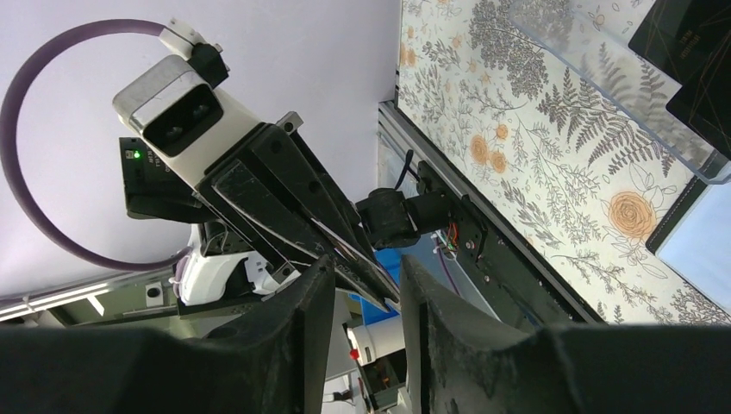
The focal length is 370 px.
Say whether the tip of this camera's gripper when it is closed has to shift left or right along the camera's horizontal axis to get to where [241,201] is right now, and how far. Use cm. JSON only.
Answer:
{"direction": "left", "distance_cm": 7.2}

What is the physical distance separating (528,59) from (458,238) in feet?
0.98

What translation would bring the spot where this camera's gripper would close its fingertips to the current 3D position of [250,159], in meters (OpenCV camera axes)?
(-0.069, -0.049, 0.071)

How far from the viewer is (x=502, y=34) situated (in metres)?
0.40

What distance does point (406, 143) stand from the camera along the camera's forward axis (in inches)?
27.98

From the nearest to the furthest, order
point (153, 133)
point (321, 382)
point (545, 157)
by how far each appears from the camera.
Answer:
point (321, 382) → point (153, 133) → point (545, 157)

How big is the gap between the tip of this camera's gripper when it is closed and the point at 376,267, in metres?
0.07

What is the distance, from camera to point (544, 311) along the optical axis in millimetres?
446

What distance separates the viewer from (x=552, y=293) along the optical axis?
42.4 cm

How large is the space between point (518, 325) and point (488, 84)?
1.034 ft

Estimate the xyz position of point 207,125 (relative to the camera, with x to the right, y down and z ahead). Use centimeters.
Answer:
(-9.4, -5.0, 21.6)

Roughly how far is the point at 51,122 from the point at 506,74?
0.70 metres

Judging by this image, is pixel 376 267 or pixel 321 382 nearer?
pixel 321 382

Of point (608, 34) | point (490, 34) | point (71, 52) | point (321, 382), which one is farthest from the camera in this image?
point (71, 52)

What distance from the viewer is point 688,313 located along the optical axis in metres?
0.28

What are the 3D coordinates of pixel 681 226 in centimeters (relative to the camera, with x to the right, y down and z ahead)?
(22.4, 1.1, 26.5)

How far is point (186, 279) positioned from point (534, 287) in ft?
1.42

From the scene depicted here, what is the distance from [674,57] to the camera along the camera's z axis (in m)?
0.25

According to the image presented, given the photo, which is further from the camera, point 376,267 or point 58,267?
point 58,267

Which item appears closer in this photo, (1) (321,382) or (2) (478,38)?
(1) (321,382)

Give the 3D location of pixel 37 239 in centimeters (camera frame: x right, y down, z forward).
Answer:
(-64.7, 5.5, 72.0)

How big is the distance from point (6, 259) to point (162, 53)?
1.731 feet

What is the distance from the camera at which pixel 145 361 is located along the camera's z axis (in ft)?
0.10

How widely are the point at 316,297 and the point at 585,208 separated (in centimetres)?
33.7

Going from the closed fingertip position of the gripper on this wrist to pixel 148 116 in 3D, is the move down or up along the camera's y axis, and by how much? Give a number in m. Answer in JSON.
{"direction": "up", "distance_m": 0.064}

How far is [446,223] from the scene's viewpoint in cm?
59.4

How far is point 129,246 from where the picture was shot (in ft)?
2.64
